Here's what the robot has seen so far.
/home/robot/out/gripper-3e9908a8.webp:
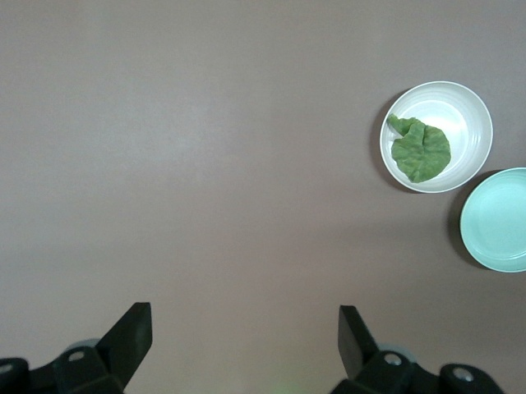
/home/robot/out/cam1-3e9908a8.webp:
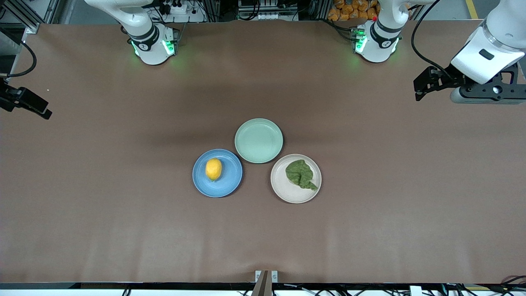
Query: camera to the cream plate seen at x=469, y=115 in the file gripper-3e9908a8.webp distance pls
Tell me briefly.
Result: Depth: 22.5 inches.
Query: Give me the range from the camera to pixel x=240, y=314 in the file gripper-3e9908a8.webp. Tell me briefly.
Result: 26.1 inches from the camera.
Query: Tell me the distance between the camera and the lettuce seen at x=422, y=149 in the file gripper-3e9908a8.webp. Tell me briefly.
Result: Looks like 22.7 inches.
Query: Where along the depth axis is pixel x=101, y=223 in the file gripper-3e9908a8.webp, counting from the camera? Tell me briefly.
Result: Maybe 25.5 inches.
